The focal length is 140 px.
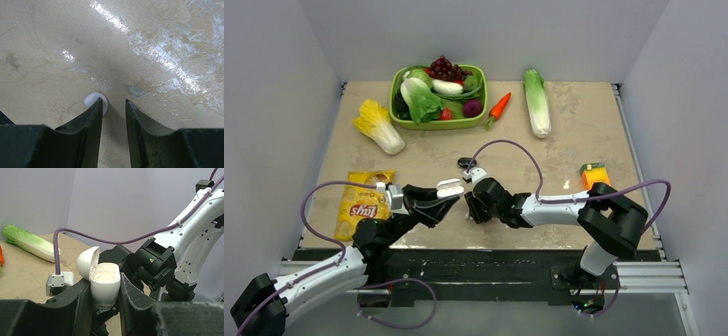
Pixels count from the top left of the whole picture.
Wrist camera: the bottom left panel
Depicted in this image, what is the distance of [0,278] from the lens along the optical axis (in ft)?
1.39

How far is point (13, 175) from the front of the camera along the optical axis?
1.885ft

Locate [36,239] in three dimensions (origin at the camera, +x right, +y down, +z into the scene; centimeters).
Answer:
(-33.3, -5.8, 57.7)

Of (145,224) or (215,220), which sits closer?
(215,220)

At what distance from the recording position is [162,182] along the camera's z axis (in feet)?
2.23

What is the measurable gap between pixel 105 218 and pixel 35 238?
1.369ft

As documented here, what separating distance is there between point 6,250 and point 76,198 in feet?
1.72

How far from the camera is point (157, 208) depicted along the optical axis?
0.72 meters

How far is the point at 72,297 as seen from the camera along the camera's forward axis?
3.16 inches

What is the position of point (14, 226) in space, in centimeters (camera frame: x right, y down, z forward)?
(-45.5, -12.1, 61.5)

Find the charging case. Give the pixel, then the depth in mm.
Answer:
(105, 285), 99 mm

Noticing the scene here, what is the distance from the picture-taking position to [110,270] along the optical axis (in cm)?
12.3

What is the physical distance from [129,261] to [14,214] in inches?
26.77

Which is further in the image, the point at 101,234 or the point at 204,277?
the point at 101,234

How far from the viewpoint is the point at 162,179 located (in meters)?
0.68

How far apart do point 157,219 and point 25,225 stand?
2.299 feet

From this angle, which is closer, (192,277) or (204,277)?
(192,277)

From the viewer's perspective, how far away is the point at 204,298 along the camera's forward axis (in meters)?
0.67
